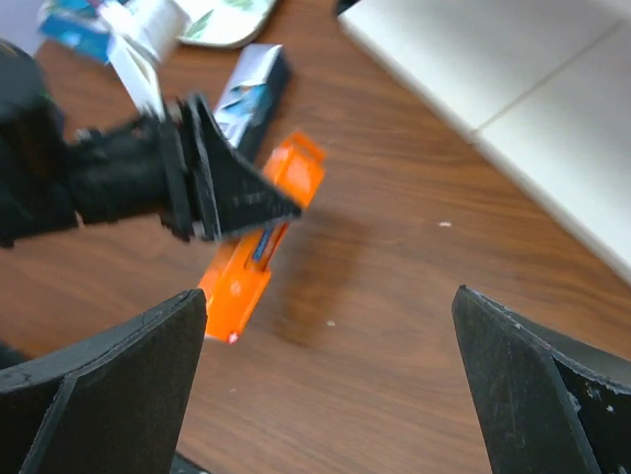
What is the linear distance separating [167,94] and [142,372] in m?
0.56

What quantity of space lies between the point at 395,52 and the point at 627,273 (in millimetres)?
306

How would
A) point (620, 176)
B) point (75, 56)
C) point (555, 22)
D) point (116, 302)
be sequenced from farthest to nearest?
point (75, 56) → point (116, 302) → point (555, 22) → point (620, 176)

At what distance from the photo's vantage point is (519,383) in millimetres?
94

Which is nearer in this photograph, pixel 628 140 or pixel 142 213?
pixel 142 213

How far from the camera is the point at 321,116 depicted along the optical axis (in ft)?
1.62

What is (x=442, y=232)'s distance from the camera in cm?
39.9

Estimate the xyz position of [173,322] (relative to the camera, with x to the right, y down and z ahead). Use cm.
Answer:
(-3.9, 2.4, 12.0)

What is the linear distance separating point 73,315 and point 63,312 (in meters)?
0.02

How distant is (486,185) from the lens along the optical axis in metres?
0.40

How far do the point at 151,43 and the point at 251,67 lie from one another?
24.0cm

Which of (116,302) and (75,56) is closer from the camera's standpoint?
(116,302)

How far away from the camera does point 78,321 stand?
0.49 meters

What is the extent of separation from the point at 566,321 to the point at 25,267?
0.60m

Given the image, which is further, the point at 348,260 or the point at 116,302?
the point at 116,302

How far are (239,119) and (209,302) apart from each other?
0.23 meters

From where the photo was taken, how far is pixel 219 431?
39.5 centimetres

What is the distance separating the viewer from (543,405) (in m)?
0.08

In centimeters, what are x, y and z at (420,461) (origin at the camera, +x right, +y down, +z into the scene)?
(8.3, 17.7, 33.5)

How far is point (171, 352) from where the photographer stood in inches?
4.65

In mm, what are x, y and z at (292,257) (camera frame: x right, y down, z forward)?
(-23, 21, 438)

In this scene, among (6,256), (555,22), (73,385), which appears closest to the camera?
(73,385)

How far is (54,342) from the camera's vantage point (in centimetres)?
49.2
